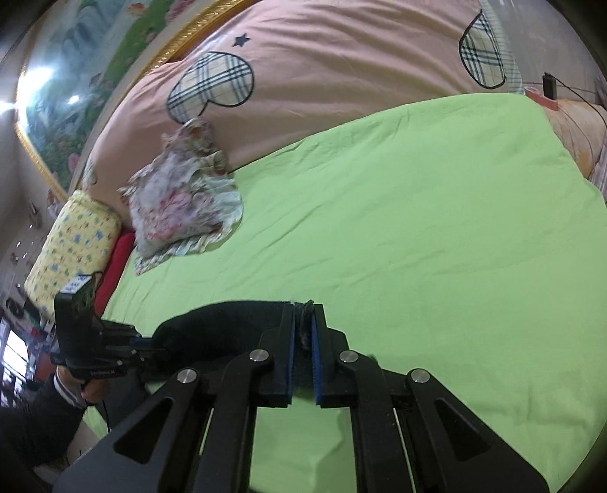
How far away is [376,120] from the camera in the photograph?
0.344 metres

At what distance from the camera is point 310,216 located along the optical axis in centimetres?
33.0

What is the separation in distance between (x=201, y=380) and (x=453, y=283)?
0.203 meters

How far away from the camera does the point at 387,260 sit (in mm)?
227

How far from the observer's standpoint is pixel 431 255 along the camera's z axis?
20.3 centimetres

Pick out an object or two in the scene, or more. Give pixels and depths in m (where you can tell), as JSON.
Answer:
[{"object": "yellow pillow", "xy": [72, 243]}, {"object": "pants", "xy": [228, 322], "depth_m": 0.195}]

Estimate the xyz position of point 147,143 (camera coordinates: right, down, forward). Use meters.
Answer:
(-0.377, -0.262, 0.436)

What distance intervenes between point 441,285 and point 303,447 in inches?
7.34

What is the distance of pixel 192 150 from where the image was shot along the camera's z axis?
1.408ft

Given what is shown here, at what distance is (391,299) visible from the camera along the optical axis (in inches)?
7.90

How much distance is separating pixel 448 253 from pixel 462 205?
6.6cm

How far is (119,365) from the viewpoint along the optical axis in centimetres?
18.3

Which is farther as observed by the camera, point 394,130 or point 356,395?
point 394,130

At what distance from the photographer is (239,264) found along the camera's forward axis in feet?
1.172

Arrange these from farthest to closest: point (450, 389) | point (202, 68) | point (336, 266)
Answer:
point (202, 68) → point (336, 266) → point (450, 389)

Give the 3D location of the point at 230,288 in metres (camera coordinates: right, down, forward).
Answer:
(-0.105, 0.055, 0.337)

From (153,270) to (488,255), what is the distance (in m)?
0.674

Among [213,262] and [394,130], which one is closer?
[394,130]
